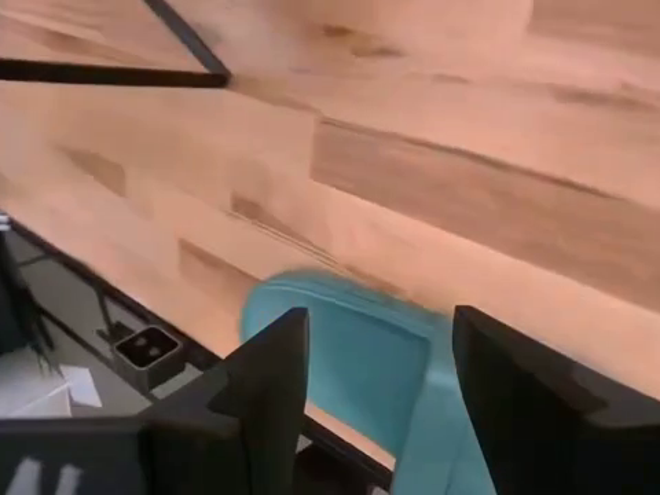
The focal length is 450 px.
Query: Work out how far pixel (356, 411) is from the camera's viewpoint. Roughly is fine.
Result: Close to 0.28 m.
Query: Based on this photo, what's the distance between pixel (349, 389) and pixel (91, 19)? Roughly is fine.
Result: Approximately 0.35 m.
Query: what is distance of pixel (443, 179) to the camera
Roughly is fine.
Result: Its depth is about 0.24 m.
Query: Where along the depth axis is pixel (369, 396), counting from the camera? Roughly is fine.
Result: I'd estimate 0.28 m.
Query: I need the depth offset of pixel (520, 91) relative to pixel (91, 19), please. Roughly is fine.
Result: Roughly -0.16 m.
